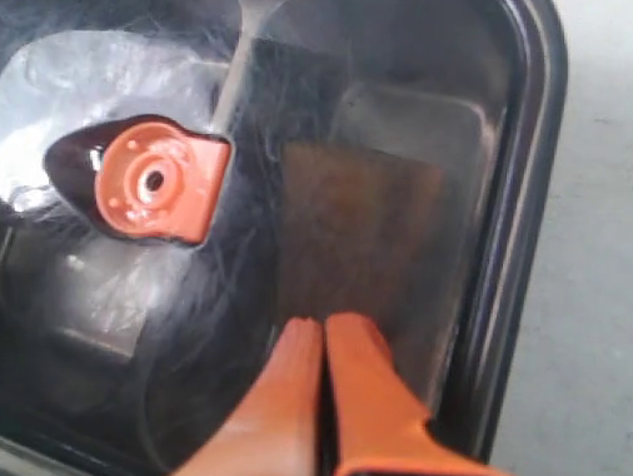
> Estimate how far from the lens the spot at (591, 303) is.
6.9 in.
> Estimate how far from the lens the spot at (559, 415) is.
6.8 in.
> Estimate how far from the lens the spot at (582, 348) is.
6.9 in.
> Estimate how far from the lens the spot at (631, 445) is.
6.6 in.
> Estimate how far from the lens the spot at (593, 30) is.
7.4 in.
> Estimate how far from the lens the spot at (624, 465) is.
6.5 in.
